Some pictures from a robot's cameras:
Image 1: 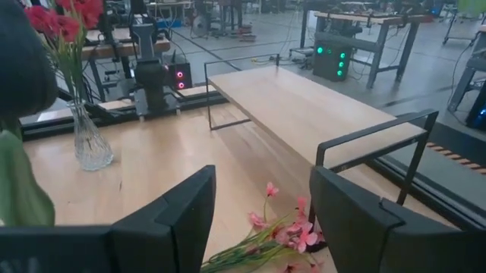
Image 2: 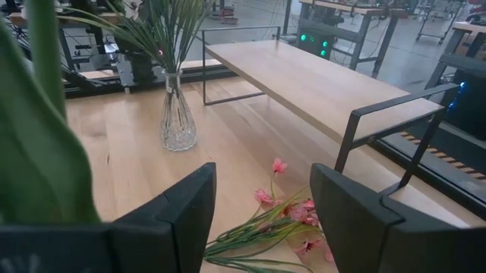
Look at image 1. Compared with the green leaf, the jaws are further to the right in the image.
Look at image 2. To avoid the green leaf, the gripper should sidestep right.
